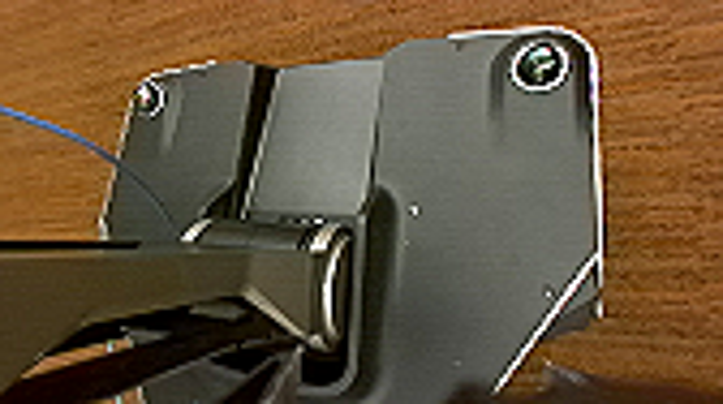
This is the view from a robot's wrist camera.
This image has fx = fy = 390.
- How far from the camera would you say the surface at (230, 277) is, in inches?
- It's 10.6 in away.
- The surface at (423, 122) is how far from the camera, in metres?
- I'd estimate 0.449 m.
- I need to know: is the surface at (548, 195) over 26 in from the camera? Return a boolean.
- False
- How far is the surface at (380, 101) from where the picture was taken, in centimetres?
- I'd say 47.3 cm.
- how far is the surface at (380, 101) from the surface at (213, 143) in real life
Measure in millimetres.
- approx 245 mm
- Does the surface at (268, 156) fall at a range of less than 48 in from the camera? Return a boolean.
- True
